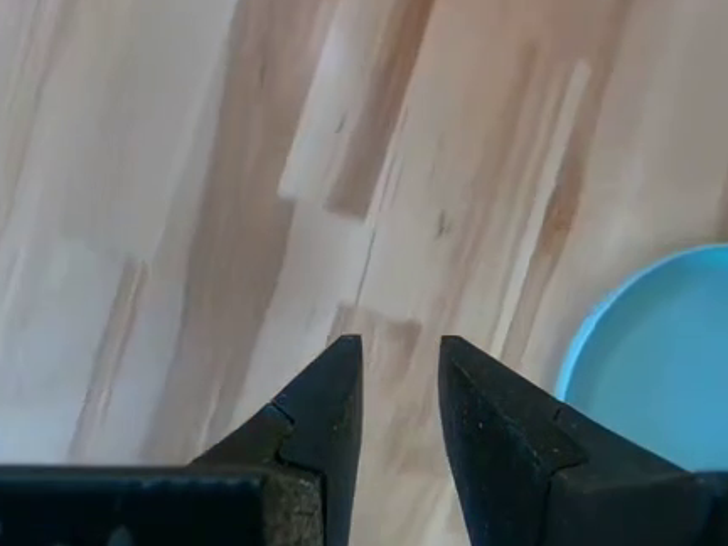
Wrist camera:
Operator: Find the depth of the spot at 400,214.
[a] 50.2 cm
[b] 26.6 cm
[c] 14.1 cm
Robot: [b]
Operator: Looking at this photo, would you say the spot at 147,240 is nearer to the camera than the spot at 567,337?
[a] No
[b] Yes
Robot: [b]
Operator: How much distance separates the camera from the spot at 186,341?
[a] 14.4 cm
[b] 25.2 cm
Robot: [b]
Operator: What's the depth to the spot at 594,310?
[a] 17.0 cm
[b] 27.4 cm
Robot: [b]
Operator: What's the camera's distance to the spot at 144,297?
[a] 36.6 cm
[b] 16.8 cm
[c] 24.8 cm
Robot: [c]
